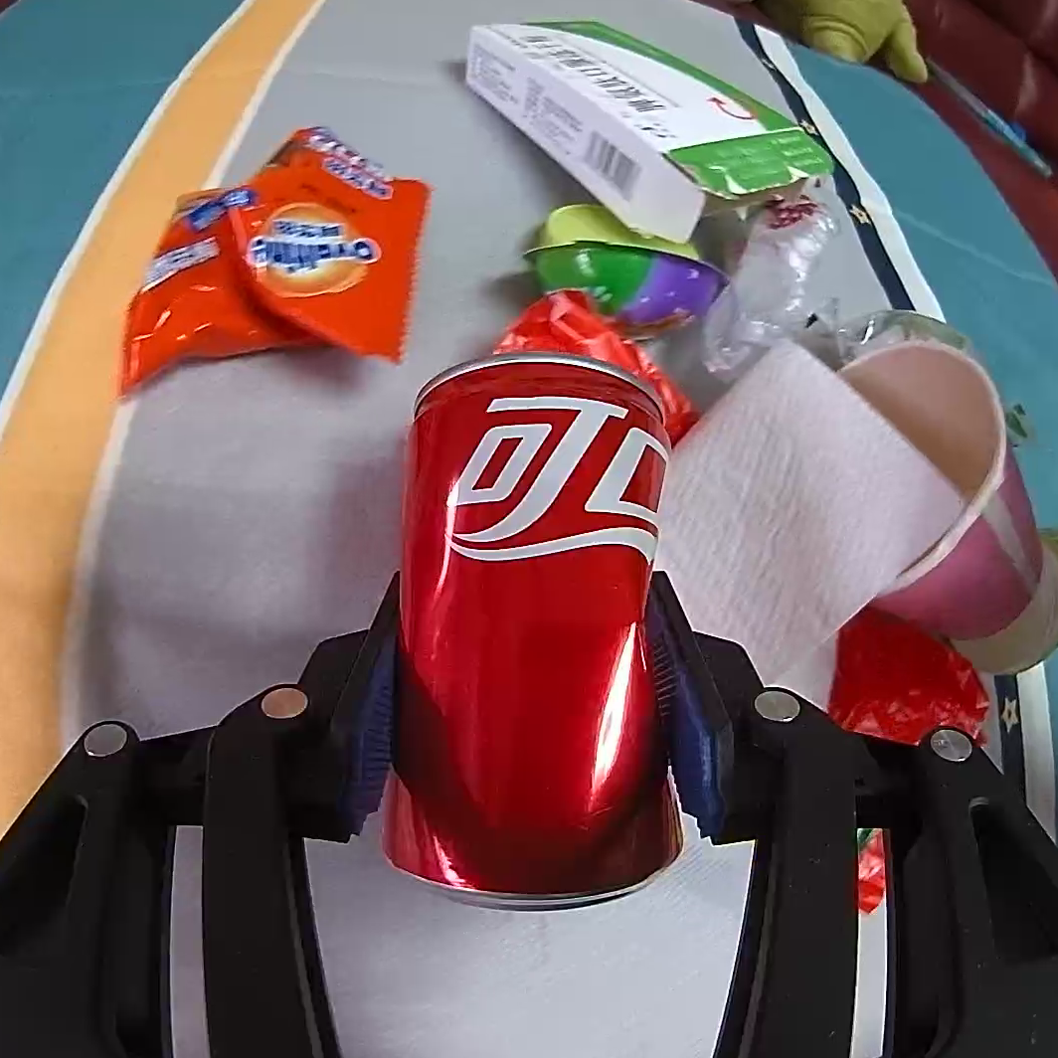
Which way, right or left, should the robot turn its wrist to bring the white tissue to the middle of the picture?
Answer:
right
To tow the white tissue closer to the centre of the photo, which side of it should the rope be tied to, right or left?
Answer:
left
